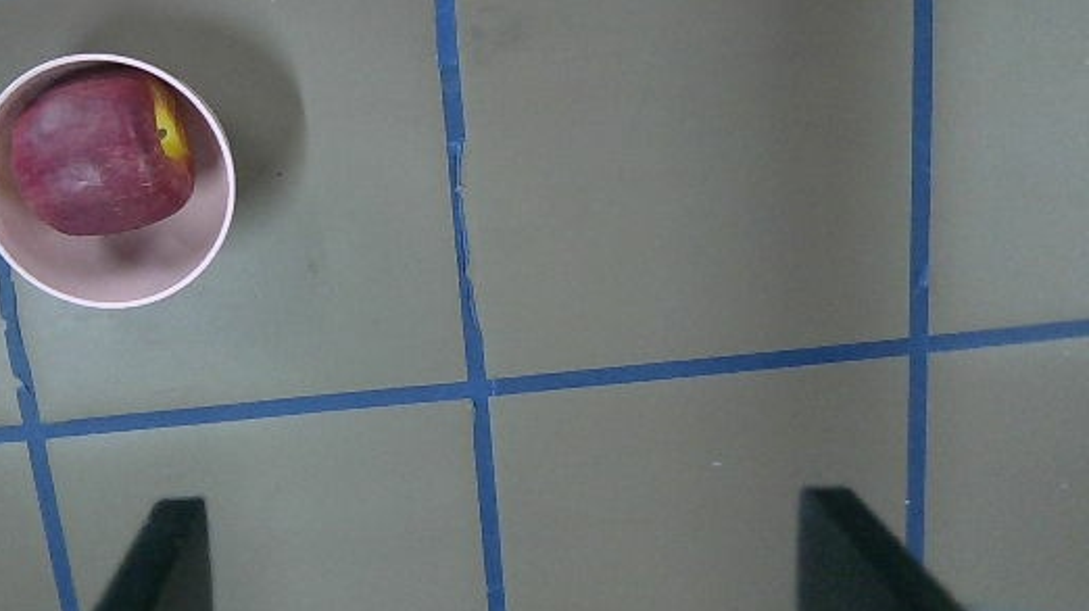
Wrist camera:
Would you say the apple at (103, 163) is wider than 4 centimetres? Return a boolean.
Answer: True
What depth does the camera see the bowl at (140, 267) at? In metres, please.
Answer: The camera is 0.479 metres from the bowl at (140, 267).
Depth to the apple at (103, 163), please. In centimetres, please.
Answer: Depth: 43.3 centimetres.
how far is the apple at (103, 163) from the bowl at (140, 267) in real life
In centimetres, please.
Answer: About 6.9 centimetres.
